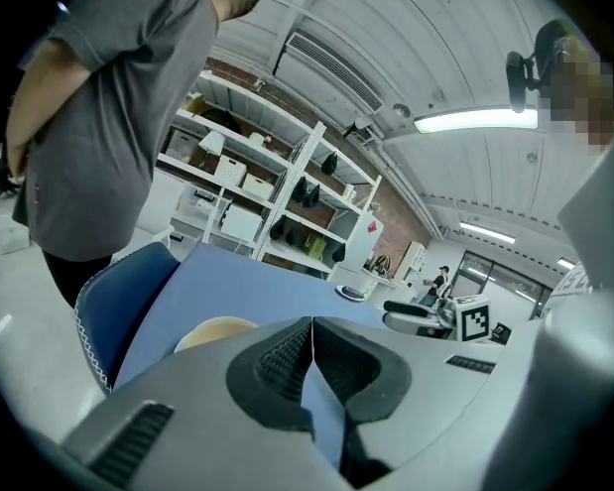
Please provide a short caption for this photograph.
A robotic gripper faces a blue table in a workshop lined with white shelving.
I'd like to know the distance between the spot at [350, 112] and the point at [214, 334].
234cm.
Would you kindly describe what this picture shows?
A wide-angle view past dark gripper fingers shows a blue table and chair, a person in a grey shirt standing at the left, white storage shelves, a black-and-white fiducial marker, and another person in the background.
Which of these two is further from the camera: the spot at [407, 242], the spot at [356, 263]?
The spot at [407, 242].
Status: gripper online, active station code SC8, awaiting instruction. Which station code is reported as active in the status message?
SC8
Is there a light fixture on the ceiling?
Yes, there is.
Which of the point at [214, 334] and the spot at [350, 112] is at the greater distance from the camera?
The spot at [350, 112].
